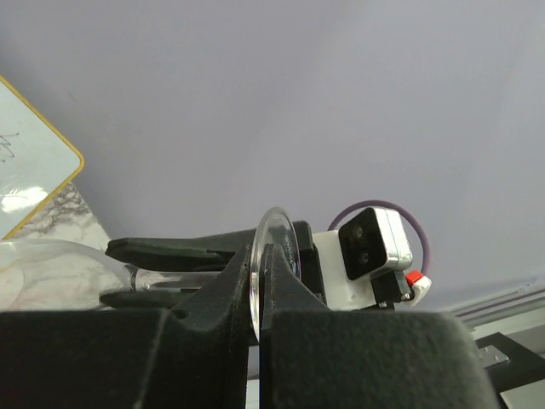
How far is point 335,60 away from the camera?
1.918 ft

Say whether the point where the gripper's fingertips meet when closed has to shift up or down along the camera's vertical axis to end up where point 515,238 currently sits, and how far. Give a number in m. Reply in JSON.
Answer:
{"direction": "down", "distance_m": 0.041}

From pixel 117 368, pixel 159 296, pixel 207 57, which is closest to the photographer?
pixel 117 368

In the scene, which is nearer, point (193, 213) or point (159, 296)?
point (159, 296)

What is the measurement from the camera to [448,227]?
2.228 feet

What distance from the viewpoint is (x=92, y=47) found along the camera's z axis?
62.9cm

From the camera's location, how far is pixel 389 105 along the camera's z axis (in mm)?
601

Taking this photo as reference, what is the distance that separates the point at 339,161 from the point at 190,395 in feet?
2.084

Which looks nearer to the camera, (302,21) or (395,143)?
(302,21)

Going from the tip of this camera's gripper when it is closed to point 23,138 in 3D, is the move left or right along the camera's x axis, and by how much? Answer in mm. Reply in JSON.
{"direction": "left", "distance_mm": 356}

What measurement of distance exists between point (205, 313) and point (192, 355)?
2.9cm

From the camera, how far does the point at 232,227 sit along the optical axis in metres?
0.738

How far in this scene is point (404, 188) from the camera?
65.8 centimetres

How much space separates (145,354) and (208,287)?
0.063m

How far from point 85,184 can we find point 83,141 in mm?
96

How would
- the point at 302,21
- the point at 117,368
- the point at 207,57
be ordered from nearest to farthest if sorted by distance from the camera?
1. the point at 117,368
2. the point at 302,21
3. the point at 207,57

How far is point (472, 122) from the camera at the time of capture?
23.48 inches

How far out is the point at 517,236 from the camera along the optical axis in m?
0.669

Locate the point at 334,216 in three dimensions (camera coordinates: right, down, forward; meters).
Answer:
(0.122, 0.015, 0.699)

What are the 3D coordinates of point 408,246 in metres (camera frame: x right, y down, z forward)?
(0.087, 0.025, 0.218)

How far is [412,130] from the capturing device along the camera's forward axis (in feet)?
2.013

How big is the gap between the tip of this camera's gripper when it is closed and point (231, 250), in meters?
0.054

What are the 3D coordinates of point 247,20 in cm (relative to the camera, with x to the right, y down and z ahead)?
(-4.9, -33.0, 57.9)

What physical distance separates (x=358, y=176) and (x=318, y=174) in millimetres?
81

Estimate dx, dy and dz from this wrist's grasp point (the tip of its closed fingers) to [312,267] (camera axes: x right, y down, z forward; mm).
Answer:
(33, 22, 80)

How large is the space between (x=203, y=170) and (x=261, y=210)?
146mm

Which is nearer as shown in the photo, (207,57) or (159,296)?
(159,296)
